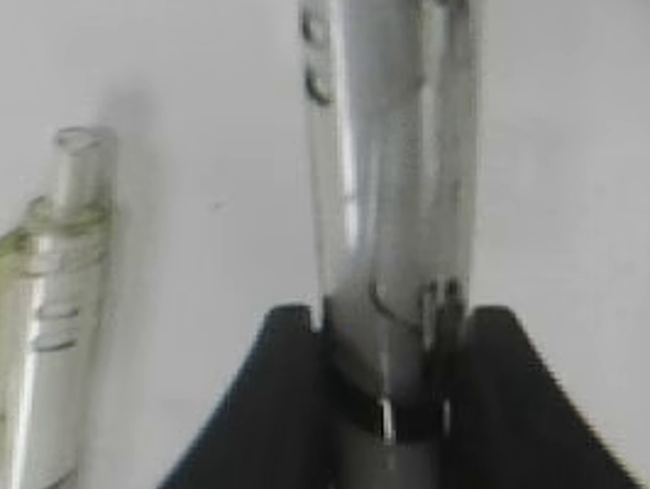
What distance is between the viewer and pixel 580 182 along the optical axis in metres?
0.161

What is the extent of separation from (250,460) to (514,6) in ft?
0.262

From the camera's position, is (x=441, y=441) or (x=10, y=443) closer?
(x=441, y=441)

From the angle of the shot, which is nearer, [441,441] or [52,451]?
[441,441]

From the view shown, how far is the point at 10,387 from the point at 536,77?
85 mm

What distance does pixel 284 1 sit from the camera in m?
0.152

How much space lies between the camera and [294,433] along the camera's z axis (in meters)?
0.094

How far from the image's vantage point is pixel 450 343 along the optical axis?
0.110 metres

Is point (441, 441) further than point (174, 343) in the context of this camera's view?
No

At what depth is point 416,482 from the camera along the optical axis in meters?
0.116

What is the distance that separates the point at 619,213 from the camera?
6.40 inches

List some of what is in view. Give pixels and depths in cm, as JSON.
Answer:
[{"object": "yellow-green pen", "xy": [42, 333], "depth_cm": 17.0}]

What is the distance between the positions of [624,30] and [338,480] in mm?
71

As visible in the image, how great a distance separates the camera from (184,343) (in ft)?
0.588

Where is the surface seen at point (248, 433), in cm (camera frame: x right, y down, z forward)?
(-0.6, 1.4, 9.4)

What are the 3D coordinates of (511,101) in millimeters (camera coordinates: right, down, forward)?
(25, -19, 156)

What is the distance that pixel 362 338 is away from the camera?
10.9 centimetres

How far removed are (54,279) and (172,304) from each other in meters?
0.018
